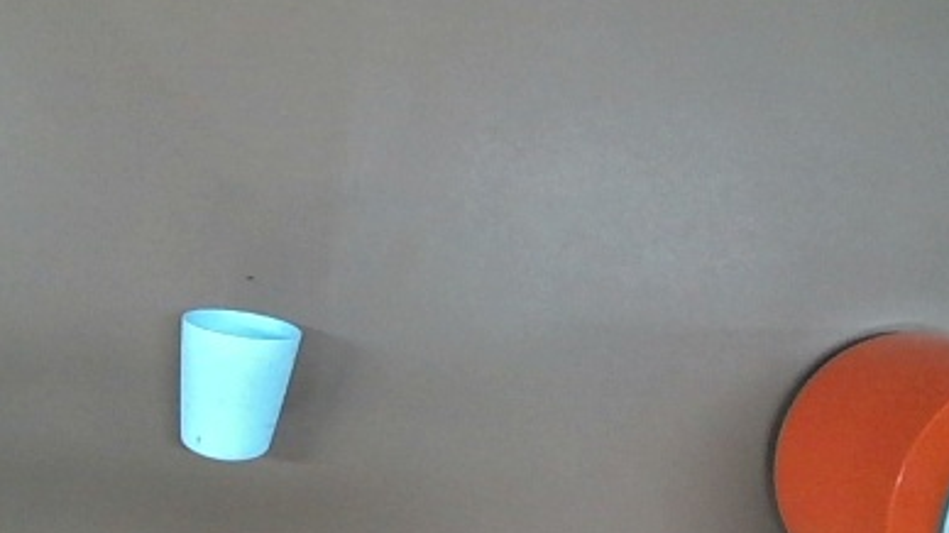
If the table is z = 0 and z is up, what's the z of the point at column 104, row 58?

0.0 cm

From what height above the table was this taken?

63.7 cm

